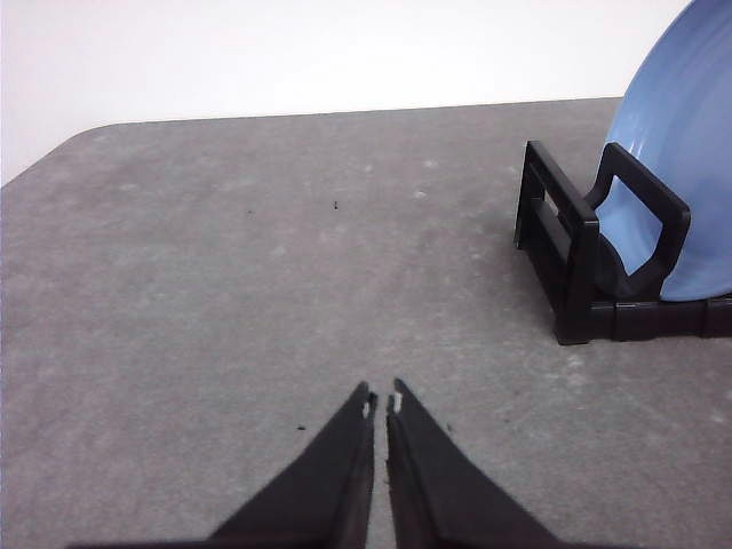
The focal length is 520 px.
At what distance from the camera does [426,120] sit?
0.655 metres

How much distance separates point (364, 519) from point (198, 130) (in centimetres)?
65.5

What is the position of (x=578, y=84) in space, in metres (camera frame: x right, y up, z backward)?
(0.260, 0.250, -0.689)

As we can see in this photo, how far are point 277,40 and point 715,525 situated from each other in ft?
2.141

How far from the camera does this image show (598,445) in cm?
24.2

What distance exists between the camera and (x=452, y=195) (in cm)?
47.4

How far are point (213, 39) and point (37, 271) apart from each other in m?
0.393

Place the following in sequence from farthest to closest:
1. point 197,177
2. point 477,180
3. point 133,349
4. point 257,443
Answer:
point 197,177 > point 477,180 > point 133,349 > point 257,443

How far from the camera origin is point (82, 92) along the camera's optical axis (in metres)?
0.682

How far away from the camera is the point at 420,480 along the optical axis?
0.266ft

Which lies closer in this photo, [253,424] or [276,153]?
[253,424]

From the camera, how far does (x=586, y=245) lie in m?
0.269

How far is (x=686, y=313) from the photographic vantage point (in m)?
0.292

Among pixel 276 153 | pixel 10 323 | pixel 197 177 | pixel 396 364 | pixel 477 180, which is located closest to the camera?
pixel 396 364

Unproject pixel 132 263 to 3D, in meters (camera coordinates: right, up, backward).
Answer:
(-0.190, 0.008, -0.398)

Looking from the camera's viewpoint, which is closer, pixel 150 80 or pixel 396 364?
pixel 396 364

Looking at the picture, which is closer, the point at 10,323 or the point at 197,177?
the point at 10,323

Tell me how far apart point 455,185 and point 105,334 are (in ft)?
1.035

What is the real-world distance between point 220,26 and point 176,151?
17.3cm

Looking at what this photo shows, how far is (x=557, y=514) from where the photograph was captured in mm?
215

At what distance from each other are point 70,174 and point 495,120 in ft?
1.601

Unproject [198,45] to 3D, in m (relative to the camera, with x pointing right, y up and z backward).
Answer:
(-0.229, 0.287, -0.657)

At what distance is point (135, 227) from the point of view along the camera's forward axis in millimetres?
450
